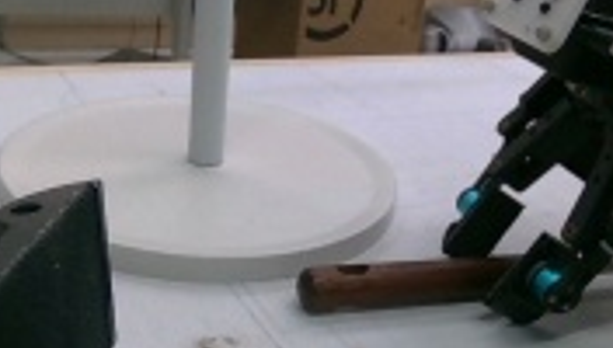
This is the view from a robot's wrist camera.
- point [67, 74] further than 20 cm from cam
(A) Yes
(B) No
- A
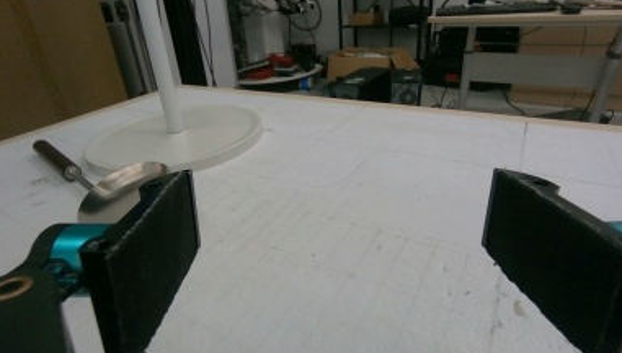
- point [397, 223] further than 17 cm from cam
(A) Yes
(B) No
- A
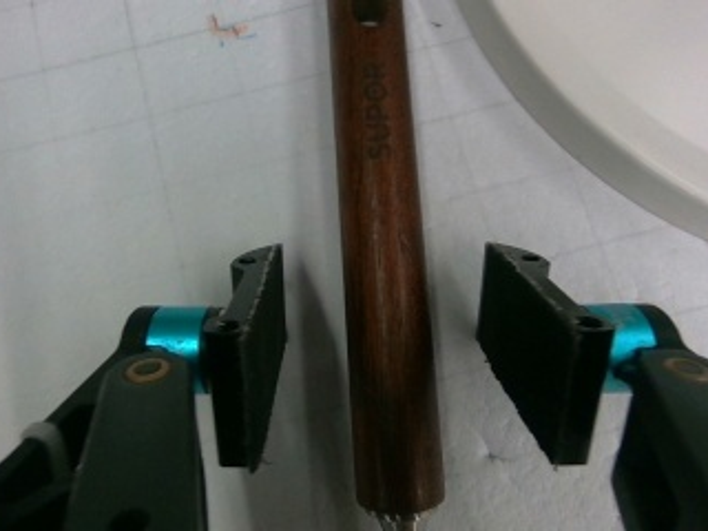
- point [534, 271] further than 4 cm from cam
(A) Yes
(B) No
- A
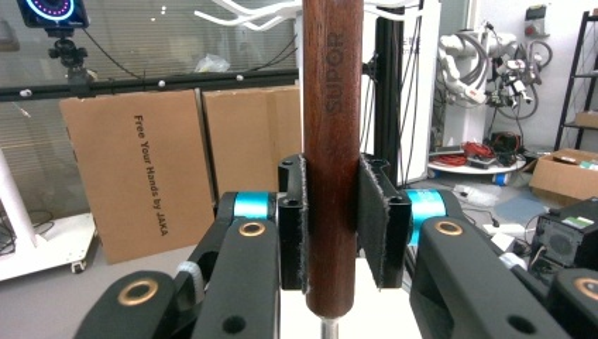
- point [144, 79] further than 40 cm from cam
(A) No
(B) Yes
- B
